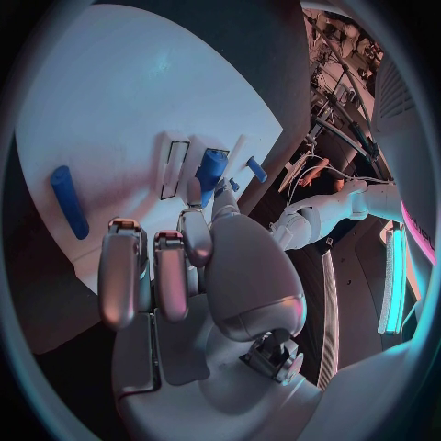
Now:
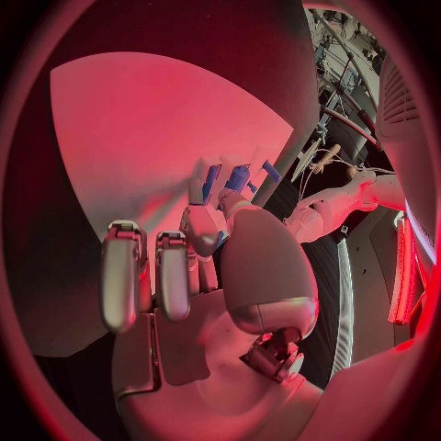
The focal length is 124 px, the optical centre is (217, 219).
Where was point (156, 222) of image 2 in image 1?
[110, 211]
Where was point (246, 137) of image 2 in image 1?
[227, 120]
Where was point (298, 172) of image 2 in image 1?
[285, 183]
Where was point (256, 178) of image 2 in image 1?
[239, 175]
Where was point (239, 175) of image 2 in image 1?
[214, 160]
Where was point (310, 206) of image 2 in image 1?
[298, 211]
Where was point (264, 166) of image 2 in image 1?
[248, 163]
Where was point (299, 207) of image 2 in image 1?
[286, 212]
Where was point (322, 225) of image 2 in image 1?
[310, 232]
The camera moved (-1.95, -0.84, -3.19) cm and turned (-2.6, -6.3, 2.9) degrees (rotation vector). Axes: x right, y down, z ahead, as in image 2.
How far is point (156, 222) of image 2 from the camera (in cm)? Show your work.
Same point in image 1: (110, 211)
Lens distortion: too large to triangulate
Depth by eye ≈ 13.3 cm
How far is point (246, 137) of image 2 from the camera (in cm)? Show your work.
Same point in image 1: (227, 120)
Lens distortion: too large to triangulate
Depth by eye ≈ 15.2 cm
